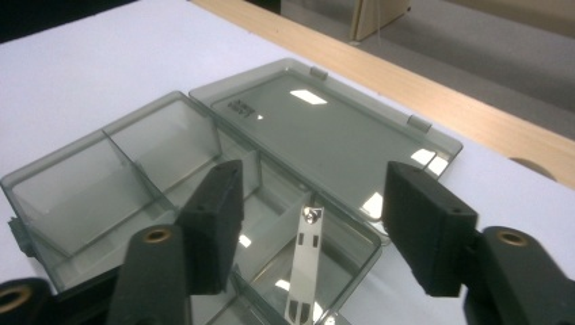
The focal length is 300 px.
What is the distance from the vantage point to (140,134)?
0.227 m

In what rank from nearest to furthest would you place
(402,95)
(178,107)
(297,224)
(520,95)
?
(297,224) → (178,107) → (402,95) → (520,95)

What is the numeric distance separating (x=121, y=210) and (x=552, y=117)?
1.742 meters

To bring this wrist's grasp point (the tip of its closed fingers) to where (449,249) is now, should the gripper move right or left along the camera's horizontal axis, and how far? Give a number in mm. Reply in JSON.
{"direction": "right", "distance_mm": 31}

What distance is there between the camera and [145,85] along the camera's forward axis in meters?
0.312

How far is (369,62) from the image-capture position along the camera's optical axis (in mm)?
385

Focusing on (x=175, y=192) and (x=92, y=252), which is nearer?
(x=92, y=252)

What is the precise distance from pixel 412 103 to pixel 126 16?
15.74 inches

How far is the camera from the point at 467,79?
1500 millimetres

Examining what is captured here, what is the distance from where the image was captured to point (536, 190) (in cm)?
23.4

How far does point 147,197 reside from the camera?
0.211 metres

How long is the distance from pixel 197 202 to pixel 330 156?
0.184 m

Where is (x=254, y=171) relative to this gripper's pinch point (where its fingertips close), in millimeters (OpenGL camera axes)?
(-32, 0, -94)

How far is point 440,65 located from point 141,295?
1.826 meters

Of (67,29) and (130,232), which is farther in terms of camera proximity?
(67,29)

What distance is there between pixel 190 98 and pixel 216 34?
0.187m

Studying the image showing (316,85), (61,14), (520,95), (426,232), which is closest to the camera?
(426,232)

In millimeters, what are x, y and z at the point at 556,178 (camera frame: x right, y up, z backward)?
(243, -14, -264)

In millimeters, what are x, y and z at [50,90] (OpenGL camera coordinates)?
(-244, 75, -303)

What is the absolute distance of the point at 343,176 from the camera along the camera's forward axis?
234mm

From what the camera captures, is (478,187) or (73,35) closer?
(478,187)

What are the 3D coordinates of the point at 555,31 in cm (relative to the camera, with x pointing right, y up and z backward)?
(104.2, 50.8, -114.0)

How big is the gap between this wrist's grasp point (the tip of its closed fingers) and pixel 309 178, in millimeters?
120

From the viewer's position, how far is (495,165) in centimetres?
24.8

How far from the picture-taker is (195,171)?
0.772 feet

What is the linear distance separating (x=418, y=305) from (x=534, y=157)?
21.0cm

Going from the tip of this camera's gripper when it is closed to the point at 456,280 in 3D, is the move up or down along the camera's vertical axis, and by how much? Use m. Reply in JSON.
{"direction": "down", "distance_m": 0.024}
